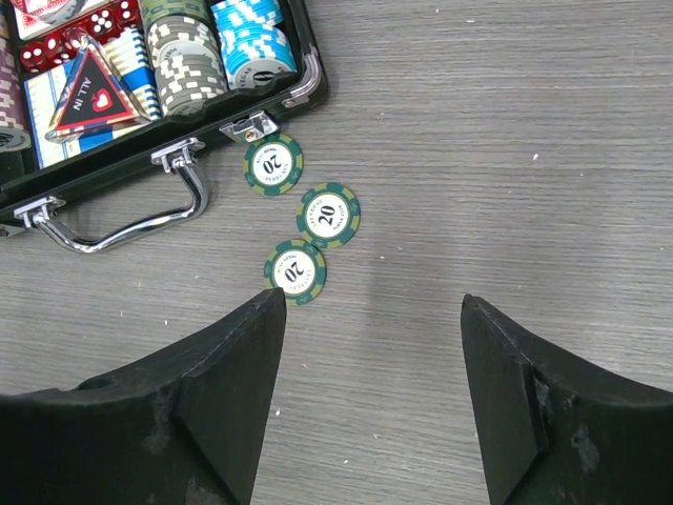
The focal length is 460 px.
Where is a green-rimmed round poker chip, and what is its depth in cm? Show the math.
Pixel: (293, 265)
Edge pixels: (271, 251), (321, 290)
Size in pixels = sqrt((321 - 271)^2 + (290 - 251)^2) = 63 px
Real size: about 4.0 cm
Distance = focal length * real size / size in pixels = 460 * 4.0 / 63 = 29.2 cm
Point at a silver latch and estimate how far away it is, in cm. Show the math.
Pixel: (247, 130)
Edge pixels: (230, 137), (272, 120)
Size in pixels = sqrt((272 - 230)^2 + (137 - 120)^2) = 45 px
Real size: about 2.7 cm
Distance = focal length * real size / size in pixels = 460 * 2.7 / 45 = 27.6 cm
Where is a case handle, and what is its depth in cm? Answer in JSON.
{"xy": [177, 158], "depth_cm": 26.6}
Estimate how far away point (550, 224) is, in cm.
25.0
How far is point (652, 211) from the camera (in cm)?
24.0
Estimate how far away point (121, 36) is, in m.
0.28
